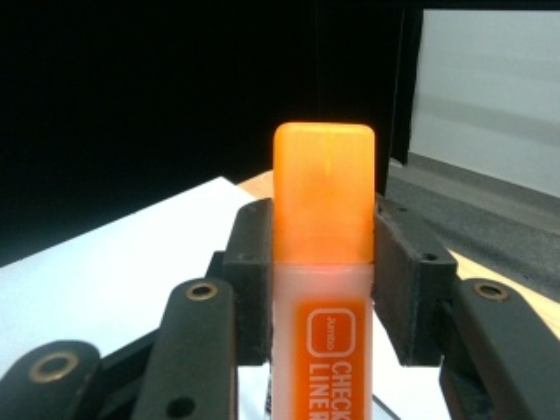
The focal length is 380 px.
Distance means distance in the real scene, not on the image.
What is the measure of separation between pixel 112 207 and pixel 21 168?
0.708 ft

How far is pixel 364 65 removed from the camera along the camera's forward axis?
120.4 centimetres

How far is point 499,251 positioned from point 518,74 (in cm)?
62.8

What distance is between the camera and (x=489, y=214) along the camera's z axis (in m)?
1.502

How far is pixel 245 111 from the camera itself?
1137 millimetres

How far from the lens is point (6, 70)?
720 mm

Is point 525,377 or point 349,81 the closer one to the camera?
point 525,377

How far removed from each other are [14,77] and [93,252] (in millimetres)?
542

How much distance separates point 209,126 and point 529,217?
124.0 centimetres

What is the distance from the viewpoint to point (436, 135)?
167.8 centimetres

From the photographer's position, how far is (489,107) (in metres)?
1.444

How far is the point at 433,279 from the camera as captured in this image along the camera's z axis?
2.86 inches

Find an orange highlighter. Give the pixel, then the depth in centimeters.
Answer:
(322, 263), 9.4 centimeters

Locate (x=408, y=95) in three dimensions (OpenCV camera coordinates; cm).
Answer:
(57.9, -51.6, 169.3)

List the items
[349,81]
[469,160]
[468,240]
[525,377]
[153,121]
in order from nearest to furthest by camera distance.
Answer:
[525,377] < [153,121] < [349,81] < [468,240] < [469,160]

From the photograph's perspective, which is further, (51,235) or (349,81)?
(349,81)

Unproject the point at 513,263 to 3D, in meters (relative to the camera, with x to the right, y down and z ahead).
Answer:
(0.791, 0.181, 1.263)

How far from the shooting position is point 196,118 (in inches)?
40.60
